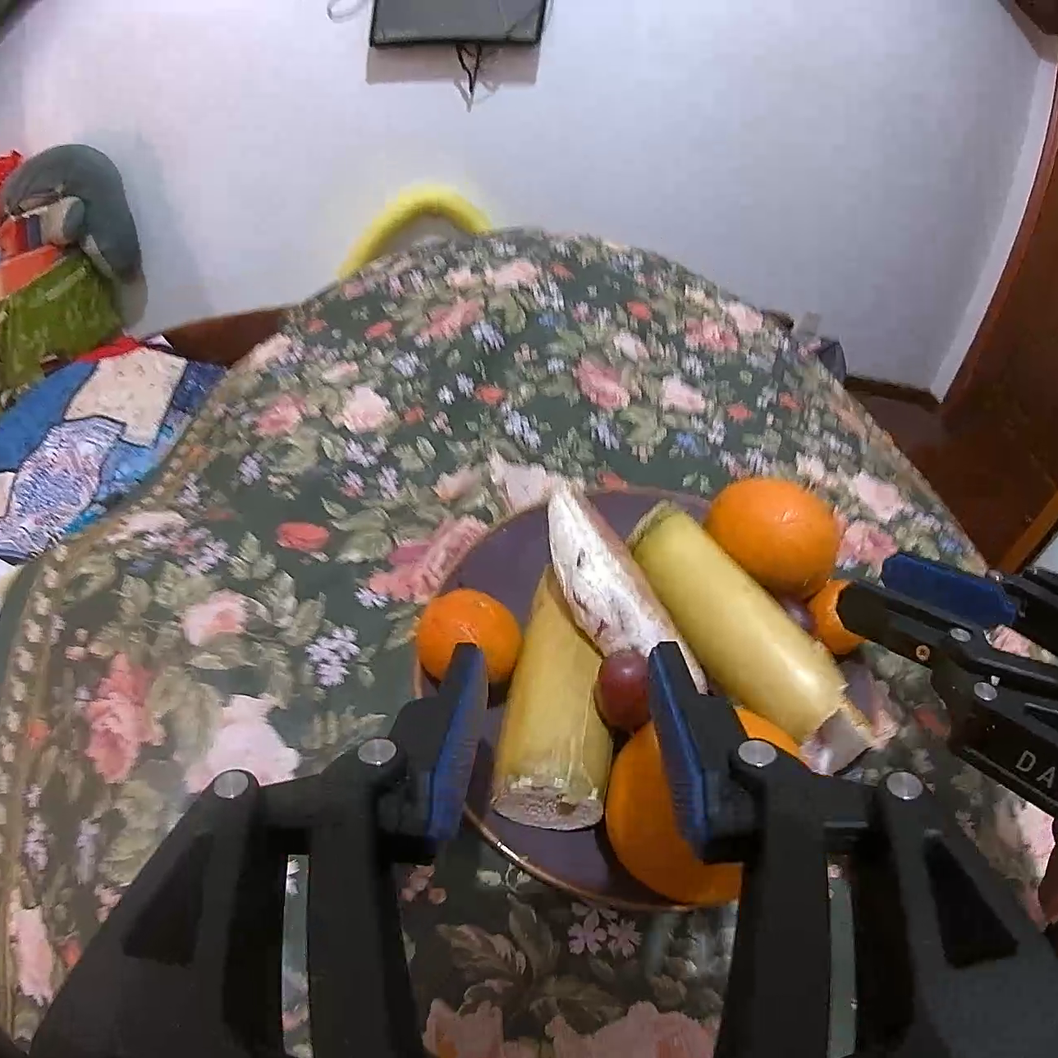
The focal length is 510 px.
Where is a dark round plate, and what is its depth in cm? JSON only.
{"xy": [560, 874], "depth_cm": 13.3}
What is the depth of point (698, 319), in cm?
48.3
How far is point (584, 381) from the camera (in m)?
0.37
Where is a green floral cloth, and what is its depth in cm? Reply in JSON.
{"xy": [257, 592], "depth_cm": 19.2}
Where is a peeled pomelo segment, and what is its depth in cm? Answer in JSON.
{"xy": [611, 574], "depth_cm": 16.7}
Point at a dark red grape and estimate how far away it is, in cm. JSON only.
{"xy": [624, 679], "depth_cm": 14.7}
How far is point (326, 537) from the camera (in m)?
0.24
